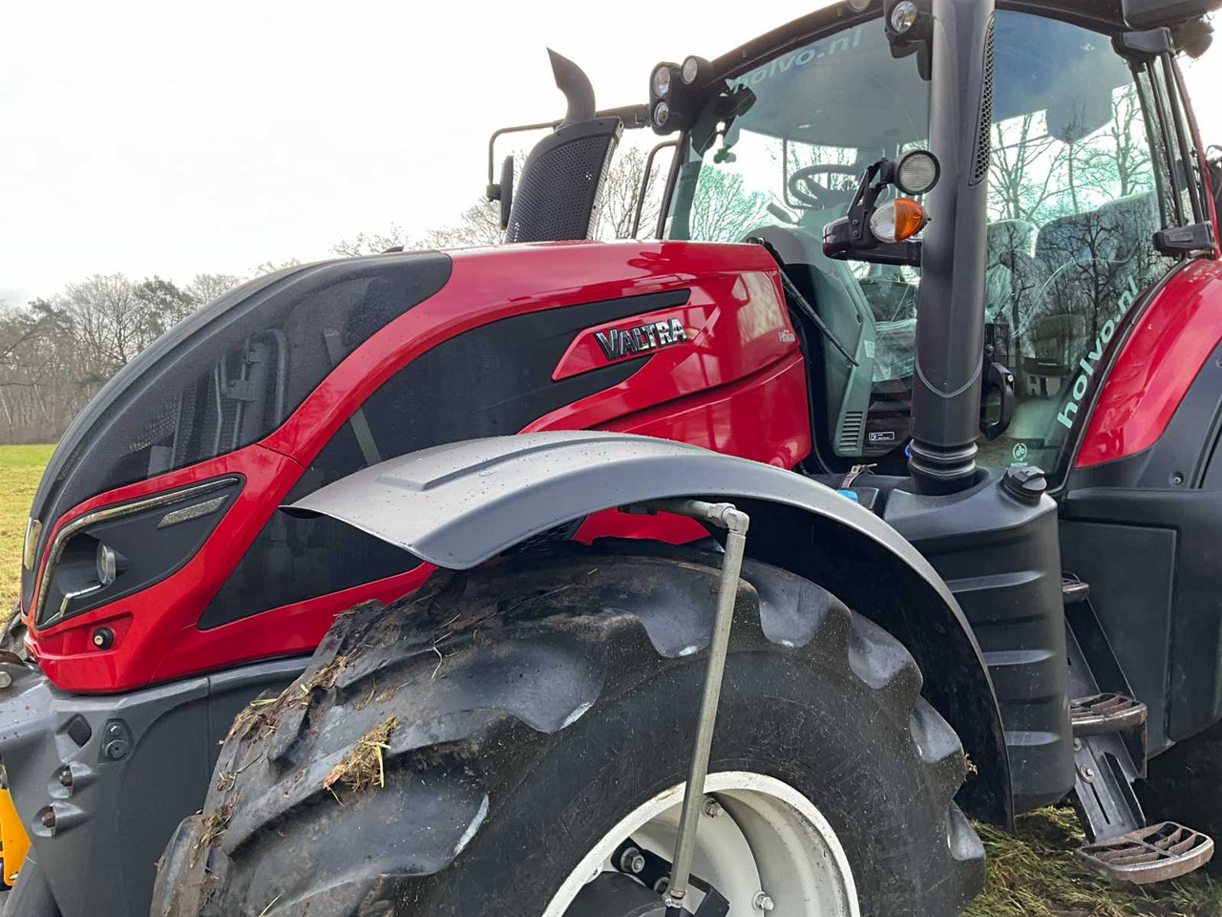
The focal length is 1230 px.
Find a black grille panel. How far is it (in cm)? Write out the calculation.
Position in the image: (412, 422)
Edges: (200, 624), (684, 290)
Size in pixels = sqrt((684 - 200)^2 + (624 - 290)^2) = 588 px
Real size ≈ 106.3 cm
Distance from the camera = focal length * real size / size in pixels = 1230 * 106.3 / 588 = 222.4 cm
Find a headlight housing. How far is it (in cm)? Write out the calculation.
Position in the image: (127, 546)
Edges: (31, 606), (240, 483)
Size in pixels = sqrt((240 - 31)^2 + (606 - 483)^2) = 243 px
Real size ≈ 40.6 cm
Distance from the camera = focal length * real size / size in pixels = 1230 * 40.6 / 243 = 205.5 cm
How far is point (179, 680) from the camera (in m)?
2.10
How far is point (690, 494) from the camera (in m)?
1.85
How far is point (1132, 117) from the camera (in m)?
2.94
